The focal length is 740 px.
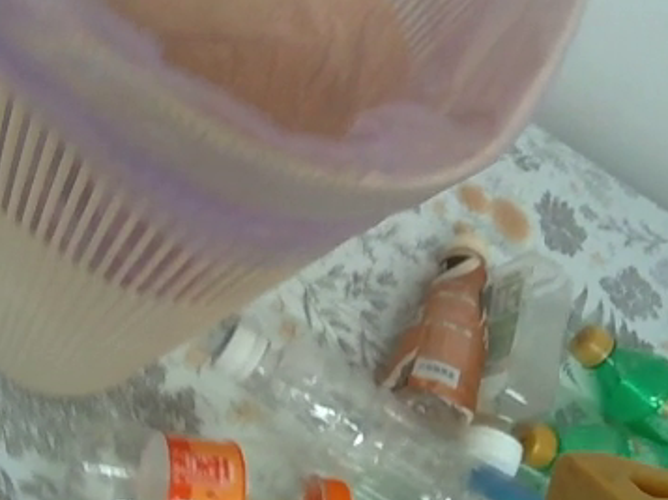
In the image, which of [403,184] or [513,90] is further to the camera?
[513,90]

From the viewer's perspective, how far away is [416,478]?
18.81 inches

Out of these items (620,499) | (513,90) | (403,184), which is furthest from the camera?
(513,90)

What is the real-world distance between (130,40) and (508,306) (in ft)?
1.399

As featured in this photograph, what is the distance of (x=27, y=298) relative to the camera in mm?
268

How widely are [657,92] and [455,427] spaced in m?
0.432

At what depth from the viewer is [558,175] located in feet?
2.336

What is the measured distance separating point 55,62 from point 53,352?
0.663 ft

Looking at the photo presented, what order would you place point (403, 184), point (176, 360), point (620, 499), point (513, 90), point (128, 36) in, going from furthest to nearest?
point (176, 360) → point (513, 90) → point (403, 184) → point (128, 36) → point (620, 499)

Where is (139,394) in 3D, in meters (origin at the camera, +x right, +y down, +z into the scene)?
(-0.114, 0.084, 0.425)

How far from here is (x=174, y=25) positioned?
40.4 cm

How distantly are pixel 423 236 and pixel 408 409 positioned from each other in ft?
0.533

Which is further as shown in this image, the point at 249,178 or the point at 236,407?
the point at 236,407

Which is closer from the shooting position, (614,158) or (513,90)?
(513,90)

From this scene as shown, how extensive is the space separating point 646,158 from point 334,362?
0.474 metres

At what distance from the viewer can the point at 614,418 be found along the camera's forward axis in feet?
1.931

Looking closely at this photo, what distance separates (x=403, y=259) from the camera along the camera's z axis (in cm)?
57.1

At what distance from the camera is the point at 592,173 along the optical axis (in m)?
0.741

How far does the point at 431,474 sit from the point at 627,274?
32.5 centimetres

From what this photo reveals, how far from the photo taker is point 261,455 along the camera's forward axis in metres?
0.449

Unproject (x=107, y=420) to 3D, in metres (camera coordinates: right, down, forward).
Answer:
(-0.128, 0.097, 0.409)

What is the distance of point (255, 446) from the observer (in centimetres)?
45.0

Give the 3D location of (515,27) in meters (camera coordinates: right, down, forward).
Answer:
(0.062, -0.077, 0.259)
